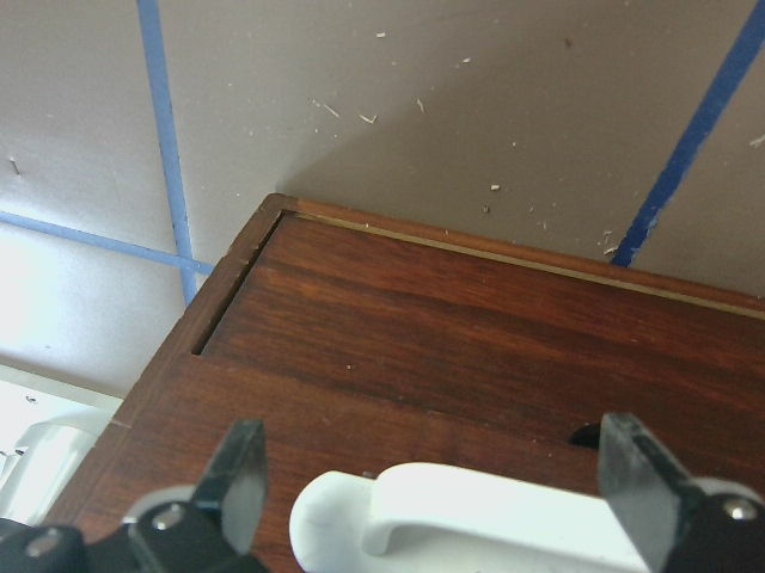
You're looking through the wrist camera. How would you move to aim straight at the white bar handle seen at (477, 512)? Answer in a sentence. The in-plane displacement between the gripper axis and the white bar handle seen at (477, 512) amounts to 0.017 m to the right and 0.043 m down.
How much further along its pointing direction must the tool tip go to reach the level of the drawer seen at (456, 347)? Answer in a sentence. Ignoring sideways offset, the drawer seen at (456, 347) is ahead of the fingertips along the gripper's axis by 0.074 m.
The drawer seen at (456, 347) on the left side of the tool? Return a boolean. False
At what distance from the camera does the white bar handle seen at (477, 512) appear? Answer in a sentence. The distance from the camera to the white bar handle seen at (477, 512) is 0.187 m.
